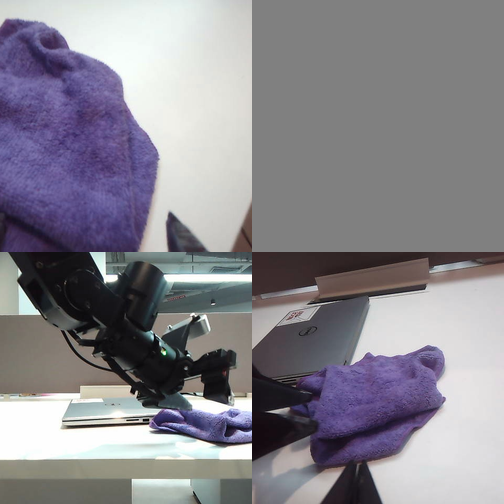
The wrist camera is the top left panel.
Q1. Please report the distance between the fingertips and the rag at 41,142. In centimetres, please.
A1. 7.7 cm

